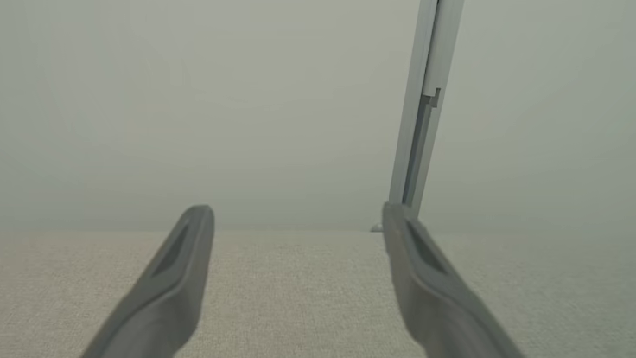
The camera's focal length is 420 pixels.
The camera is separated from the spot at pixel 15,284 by 14 in.
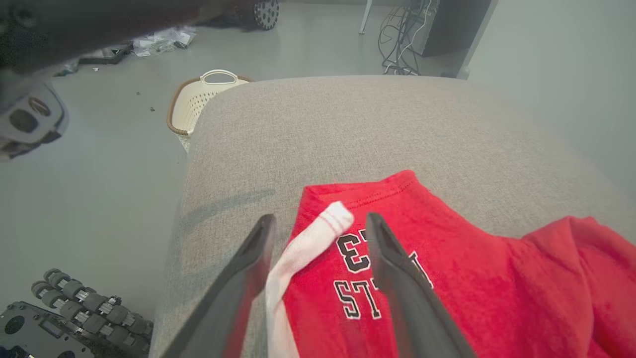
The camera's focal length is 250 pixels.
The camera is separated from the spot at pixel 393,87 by 15 in.
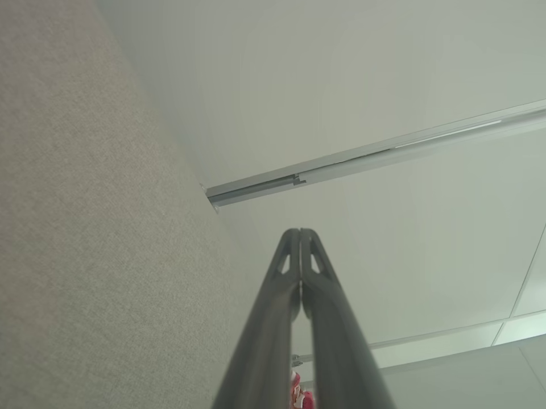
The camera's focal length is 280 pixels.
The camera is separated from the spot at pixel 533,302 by 40 in.
